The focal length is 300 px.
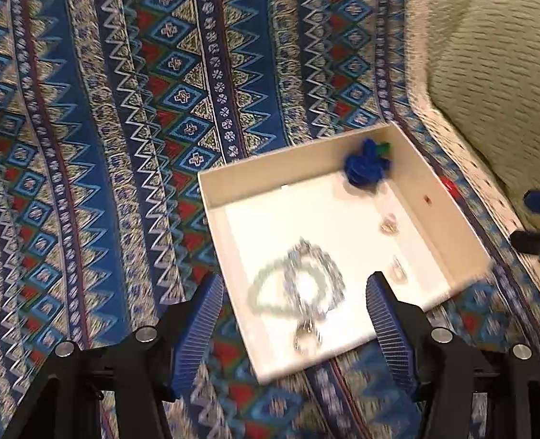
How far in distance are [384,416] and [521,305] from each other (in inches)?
7.19

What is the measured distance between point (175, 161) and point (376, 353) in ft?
0.90

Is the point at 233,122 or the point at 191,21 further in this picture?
the point at 233,122

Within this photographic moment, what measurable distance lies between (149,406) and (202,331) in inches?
1.59

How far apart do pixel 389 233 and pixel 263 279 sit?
0.422ft

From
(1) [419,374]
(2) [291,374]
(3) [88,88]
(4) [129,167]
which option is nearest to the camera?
(1) [419,374]

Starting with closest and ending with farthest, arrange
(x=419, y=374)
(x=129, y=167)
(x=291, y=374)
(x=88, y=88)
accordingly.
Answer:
(x=419, y=374)
(x=291, y=374)
(x=88, y=88)
(x=129, y=167)

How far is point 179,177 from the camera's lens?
12.17 inches

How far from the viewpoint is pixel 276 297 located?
0.25 meters

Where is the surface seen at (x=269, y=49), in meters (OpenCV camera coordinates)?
(-0.004, -0.183, 0.281)

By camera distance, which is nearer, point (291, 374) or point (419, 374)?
point (419, 374)

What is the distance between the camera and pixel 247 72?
29.2 cm

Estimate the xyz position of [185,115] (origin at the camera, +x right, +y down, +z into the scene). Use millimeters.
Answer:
(-92, -110, 294)

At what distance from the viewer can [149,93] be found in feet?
0.88

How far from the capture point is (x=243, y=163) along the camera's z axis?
0.26 meters

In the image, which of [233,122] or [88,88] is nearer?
[88,88]

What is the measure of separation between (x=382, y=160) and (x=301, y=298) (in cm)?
16.0

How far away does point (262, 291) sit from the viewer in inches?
9.79

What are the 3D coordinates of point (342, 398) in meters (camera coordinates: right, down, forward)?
(0.055, 0.143, 0.199)

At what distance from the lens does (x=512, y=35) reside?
193 millimetres

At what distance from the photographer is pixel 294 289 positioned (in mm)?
248

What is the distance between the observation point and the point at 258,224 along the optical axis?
0.28 m

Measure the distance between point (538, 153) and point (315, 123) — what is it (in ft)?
0.89
